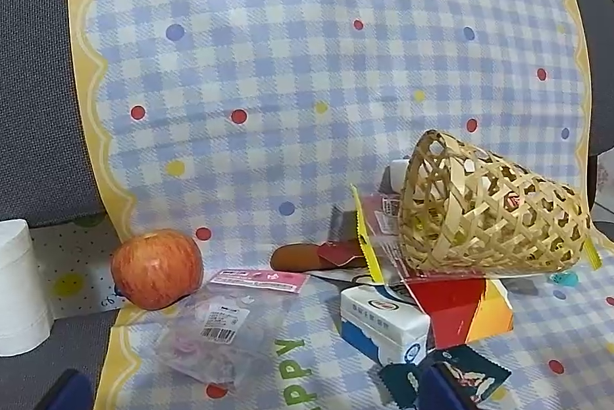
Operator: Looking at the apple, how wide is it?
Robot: About 7.9 cm, judging by the image.
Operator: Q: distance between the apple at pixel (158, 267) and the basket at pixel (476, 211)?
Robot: That's roughly 24.9 cm.
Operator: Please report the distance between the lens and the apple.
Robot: Depth: 33.7 cm.
